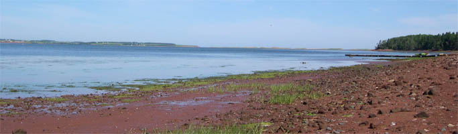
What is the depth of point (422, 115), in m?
9.328
